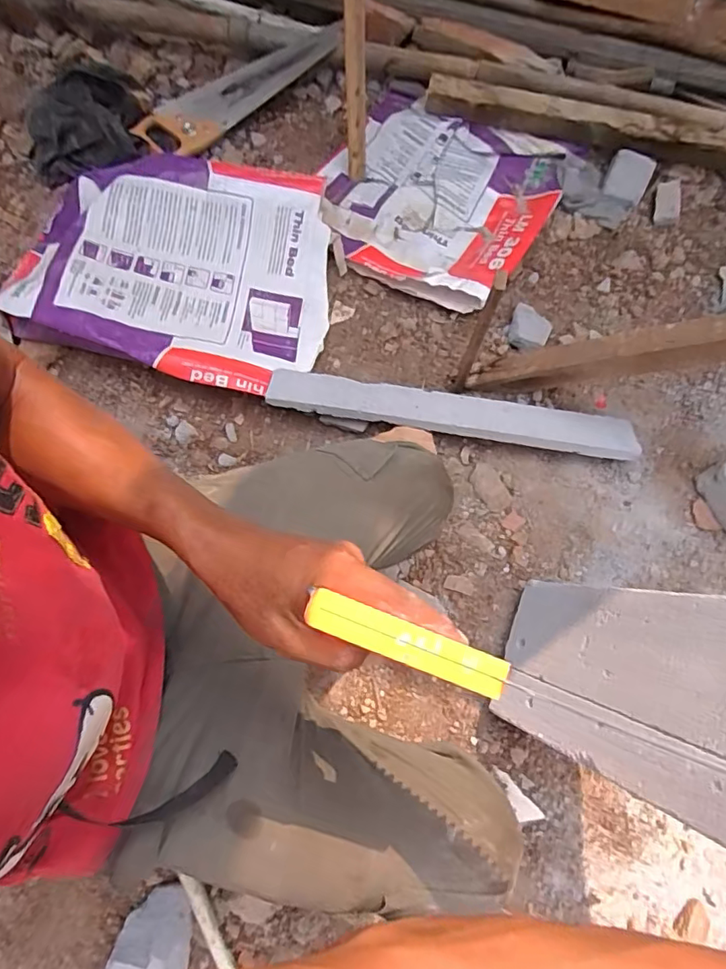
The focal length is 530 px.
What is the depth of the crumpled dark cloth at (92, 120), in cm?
97.7
